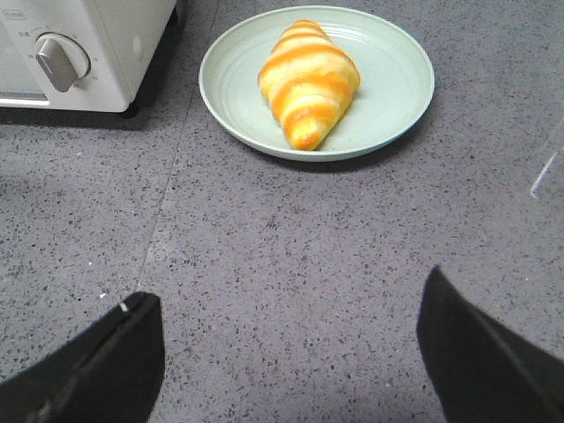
> In this picture, how far from the camera is the white appliance at pixel 75,55?
The distance from the camera to the white appliance at pixel 75,55 comes out to 29.9 cm.
> In this picture, how far from the camera is the plate at pixel 394,94?
The distance from the camera to the plate at pixel 394,94 comes out to 38.0 cm.
> Where do I need to move, side to side and up and down, to be pointing at the plate at pixel 394,94?
For the TCP to aim directly at the plate at pixel 394,94, the required in-plane correction is 9.5 cm to the right and 2.5 cm up.
> Say whether I should move up or down, in my camera's view, to point at the white appliance at pixel 75,55.
To aim directly at the white appliance at pixel 75,55, the end effector must shift, in its own camera frame, up.
